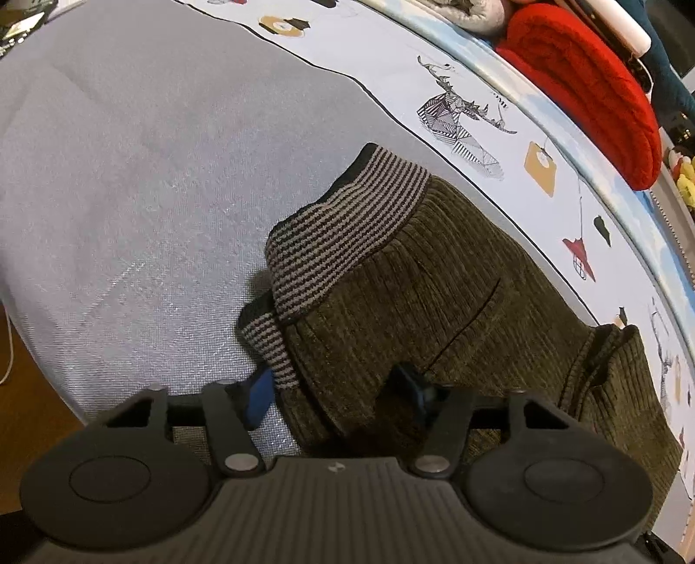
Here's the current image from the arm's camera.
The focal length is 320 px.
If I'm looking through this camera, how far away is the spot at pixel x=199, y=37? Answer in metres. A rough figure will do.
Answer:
about 0.25 metres
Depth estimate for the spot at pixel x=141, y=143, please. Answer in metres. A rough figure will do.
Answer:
about 0.18 metres
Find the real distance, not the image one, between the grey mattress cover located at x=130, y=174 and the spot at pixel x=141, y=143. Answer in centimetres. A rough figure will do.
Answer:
about 3 centimetres
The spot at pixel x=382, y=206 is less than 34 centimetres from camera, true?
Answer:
yes
